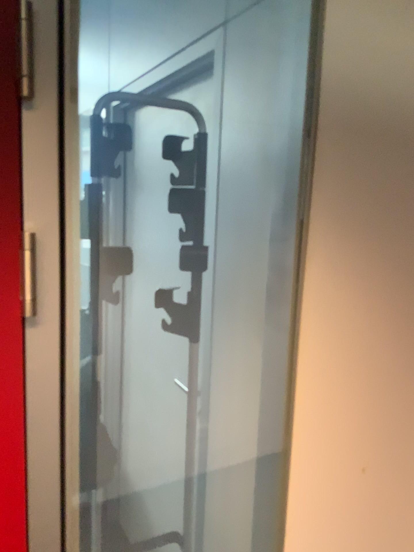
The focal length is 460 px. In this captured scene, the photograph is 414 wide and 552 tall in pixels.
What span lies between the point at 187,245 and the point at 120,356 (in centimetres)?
74

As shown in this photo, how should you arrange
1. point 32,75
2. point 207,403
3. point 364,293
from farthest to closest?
point 207,403 > point 364,293 > point 32,75

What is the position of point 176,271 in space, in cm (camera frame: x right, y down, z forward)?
(-10, 1, 160)

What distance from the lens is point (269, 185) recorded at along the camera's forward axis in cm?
101

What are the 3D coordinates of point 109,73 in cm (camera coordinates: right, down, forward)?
(-42, -86, 199)

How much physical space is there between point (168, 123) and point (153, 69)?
20 centimetres

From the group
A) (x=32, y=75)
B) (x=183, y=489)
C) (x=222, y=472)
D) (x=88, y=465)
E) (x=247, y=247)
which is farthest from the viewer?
(x=183, y=489)

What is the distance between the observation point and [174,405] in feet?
5.80

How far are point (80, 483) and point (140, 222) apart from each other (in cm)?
101

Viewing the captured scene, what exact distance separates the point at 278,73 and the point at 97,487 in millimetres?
975

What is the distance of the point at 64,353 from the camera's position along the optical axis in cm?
71

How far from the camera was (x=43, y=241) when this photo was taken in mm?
663

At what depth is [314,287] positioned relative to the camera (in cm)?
94

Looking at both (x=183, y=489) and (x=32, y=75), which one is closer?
(x=32, y=75)

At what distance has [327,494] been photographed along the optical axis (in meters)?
1.05

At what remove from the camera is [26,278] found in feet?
2.15

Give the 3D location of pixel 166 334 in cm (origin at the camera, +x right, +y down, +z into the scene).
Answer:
(-16, 25, 180)

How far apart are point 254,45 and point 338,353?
0.77m

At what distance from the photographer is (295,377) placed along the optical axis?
95 cm

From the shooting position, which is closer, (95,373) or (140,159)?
(95,373)

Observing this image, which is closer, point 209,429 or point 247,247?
point 247,247

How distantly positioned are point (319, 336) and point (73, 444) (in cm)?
53

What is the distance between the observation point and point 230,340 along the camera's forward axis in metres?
1.21
